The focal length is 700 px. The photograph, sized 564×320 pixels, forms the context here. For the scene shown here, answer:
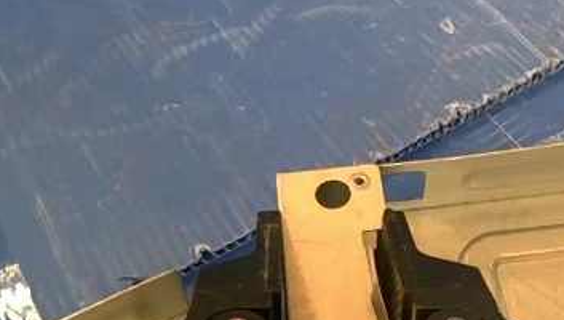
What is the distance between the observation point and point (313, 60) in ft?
0.739

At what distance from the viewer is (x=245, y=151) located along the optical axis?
204 millimetres

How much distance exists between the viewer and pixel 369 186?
0.167 meters

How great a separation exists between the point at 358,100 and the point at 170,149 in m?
0.059

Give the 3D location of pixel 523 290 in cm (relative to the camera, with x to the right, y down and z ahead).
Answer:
(6.0, 3.3, 17.0)

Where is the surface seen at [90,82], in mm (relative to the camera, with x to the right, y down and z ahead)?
(-61, -24, 225)

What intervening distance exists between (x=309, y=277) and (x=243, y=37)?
4.17 inches

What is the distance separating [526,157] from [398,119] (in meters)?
0.044

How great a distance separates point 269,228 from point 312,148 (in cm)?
5.1

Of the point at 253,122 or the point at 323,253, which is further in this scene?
the point at 253,122

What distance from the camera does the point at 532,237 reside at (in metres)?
0.178

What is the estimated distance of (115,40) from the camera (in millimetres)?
236

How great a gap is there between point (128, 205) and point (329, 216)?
0.063 metres

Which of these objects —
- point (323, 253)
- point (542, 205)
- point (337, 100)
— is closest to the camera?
point (323, 253)

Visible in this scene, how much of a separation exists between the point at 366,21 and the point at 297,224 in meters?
0.097

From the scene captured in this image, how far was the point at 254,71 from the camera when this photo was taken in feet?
0.734

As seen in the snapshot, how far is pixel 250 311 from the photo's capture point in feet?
0.404

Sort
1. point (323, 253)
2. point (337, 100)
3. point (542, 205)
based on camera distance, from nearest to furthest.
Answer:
1. point (323, 253)
2. point (542, 205)
3. point (337, 100)

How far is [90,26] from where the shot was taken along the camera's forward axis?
0.241m

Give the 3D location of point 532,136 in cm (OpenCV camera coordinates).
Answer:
(7.2, -0.6, 20.1)

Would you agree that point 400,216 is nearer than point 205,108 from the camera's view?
Yes

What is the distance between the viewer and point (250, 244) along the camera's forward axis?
0.186m
